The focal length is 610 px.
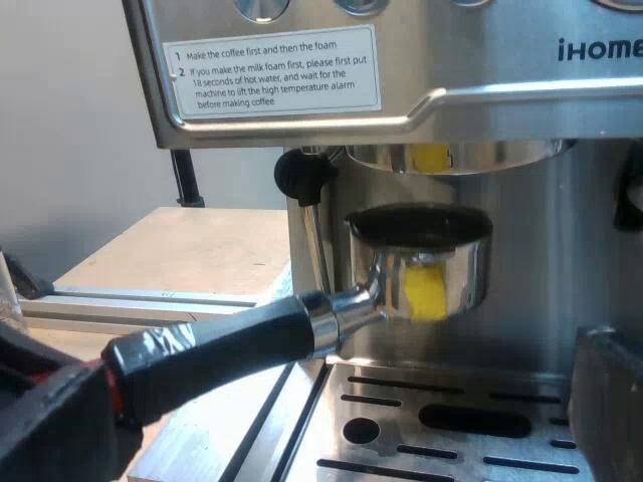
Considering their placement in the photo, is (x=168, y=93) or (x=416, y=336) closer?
(x=168, y=93)

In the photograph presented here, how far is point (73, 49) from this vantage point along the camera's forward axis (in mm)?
1269

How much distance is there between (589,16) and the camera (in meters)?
0.16

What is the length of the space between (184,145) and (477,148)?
3.96 inches

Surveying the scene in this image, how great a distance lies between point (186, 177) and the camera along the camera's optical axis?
0.99 metres

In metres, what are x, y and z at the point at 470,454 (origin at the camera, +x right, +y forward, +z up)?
(0.067, 0.297, -0.097)

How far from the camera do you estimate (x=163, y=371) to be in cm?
21.2

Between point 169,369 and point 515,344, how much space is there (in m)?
0.20

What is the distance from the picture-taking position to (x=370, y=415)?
329 mm

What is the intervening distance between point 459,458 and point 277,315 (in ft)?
0.41

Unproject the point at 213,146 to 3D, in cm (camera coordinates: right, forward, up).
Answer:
(-4.0, 21.1, 3.7)

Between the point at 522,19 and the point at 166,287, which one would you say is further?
the point at 166,287

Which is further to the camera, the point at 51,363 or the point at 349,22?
the point at 51,363

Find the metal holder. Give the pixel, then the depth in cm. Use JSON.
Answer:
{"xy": [422, 265], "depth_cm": 24.4}

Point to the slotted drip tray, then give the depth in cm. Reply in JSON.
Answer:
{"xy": [452, 422], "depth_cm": 32.0}

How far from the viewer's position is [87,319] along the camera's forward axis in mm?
550

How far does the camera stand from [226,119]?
0.671 ft

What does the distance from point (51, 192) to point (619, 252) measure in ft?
4.60

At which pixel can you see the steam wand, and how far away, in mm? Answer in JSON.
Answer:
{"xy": [311, 231], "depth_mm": 334}

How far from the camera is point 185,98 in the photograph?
205 mm
